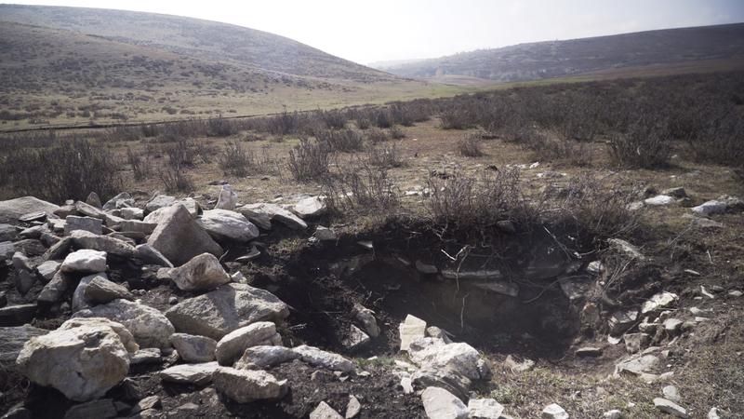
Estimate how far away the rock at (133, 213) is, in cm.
453.1
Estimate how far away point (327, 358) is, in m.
2.588
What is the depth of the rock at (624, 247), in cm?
388.2
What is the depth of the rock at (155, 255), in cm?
354.5
